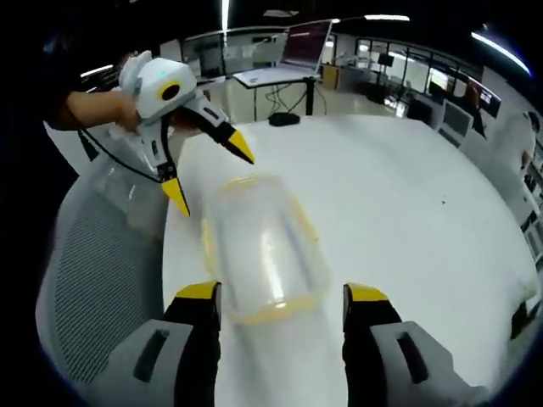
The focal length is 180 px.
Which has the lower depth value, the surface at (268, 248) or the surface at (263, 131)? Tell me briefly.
It's the surface at (268, 248).
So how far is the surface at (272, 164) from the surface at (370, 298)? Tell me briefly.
Close to 13.2 in.
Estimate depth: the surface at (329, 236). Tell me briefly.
Roughly 10.1 in from the viewpoint.
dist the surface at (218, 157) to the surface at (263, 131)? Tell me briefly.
Around 6.6 in.
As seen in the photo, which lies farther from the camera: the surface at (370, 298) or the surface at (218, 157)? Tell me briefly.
The surface at (218, 157) is further away.
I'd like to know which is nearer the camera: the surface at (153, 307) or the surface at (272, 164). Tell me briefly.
Should be the surface at (153, 307).
